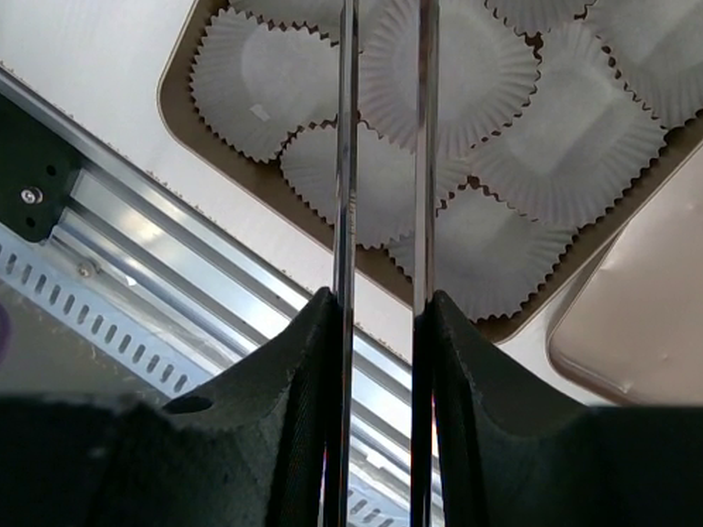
Query: What's the distance to point column 107, row 320 from the camera position (centimetres)?
Result: 36.7
Query: Tell me if point column 554, row 239 is nearer to the camera than 30 cm. Reply YES or NO.
Result: YES
Query: the depth at point column 569, row 178 (centimetres)?
Result: 23.5
Query: What's the camera's distance to point column 404, row 383 (centimetres)?
Result: 32.8
Query: Which is nearer in depth, point column 482, row 55 or point column 676, row 410?
Result: point column 676, row 410
Query: What's the z-distance of point column 555, row 235 from the camera (centimetres)?
Result: 24.3
